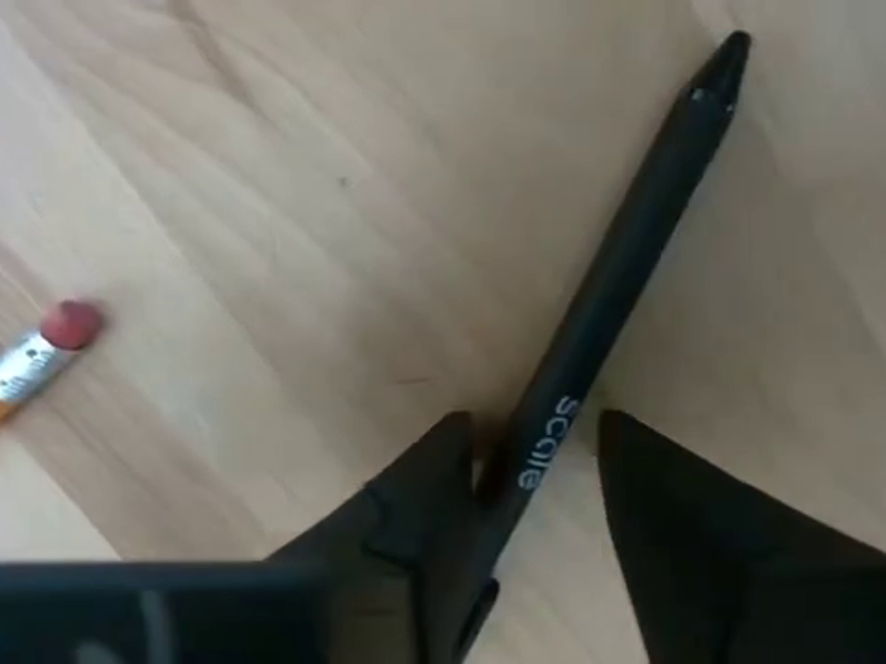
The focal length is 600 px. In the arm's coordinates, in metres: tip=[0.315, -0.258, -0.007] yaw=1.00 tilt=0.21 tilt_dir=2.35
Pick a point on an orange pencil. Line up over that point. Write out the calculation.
Orange pencil: pixel (48, 347)
Going straight down, the gripper lands at: (537, 441)
Error right in the picture ≈ -0.083 m
Error up in the picture ≈ 0.019 m
Picture right, in the arm's axes = (cos(yaw), sin(yaw)) = (cos(1.00), sin(1.00)) = (0.540, 0.841)
Picture up, in the arm's axes = (-sin(yaw), cos(yaw)) = (-0.841, 0.540)
Move = error right × picture right + error up × picture up = -0.083 × (0.540, 0.841) + 0.019 × (-0.841, 0.540) = (-0.061, -0.060) m
Goal = tip + move = (0.315, -0.258) + (-0.061, -0.060) = (0.254, -0.318) m
Distance to move = √((-0.061)² + (-0.060)²) = 0.086 m
Lined up before the move (within 0.02 m)? 0.086 ≥ 0.02, so no
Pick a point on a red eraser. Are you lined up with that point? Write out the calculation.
Red eraser: pixel (74, 321)
Going straight down, the gripper lands at: (537, 441)
Error right in the picture ≈ -0.078 m
Error up in the picture ≈ 0.024 m
Picture right, in the arm's axes = (cos(yaw), sin(yaw)) = (cos(1.00), sin(1.00)) = (0.540, 0.841)
Picture up, in the arm's axes = (-sin(yaw), cos(yaw)) = (-0.841, 0.540)
Move = error right × picture right + error up × picture up = -0.078 × (0.540, 0.841) + 0.024 × (-0.841, 0.540) = (-0.062, -0.053) m
Goal = tip + move = (0.315, -0.258) + (-0.062, -0.053) = (0.253, -0.311) m
Distance to move = √((-0.062)² + (-0.053)²) = 0.082 m
Lined up (within 0.02 m)? 0.082 ≥ 0.02, so no
